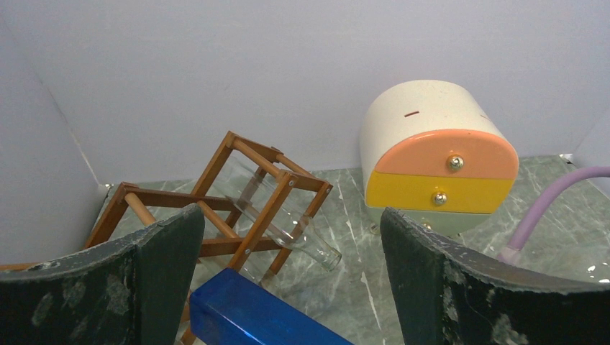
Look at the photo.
> What's the z-distance of the reddish-brown rack at pixel (270, 213) from the camera in cm?
39
> Report the depth value at the point at (448, 188). Use cm.
49
> What's the camera's distance to the point at (518, 25) in cm?
57
> Give me the range from the camera to the point at (268, 38). Use cm.
54
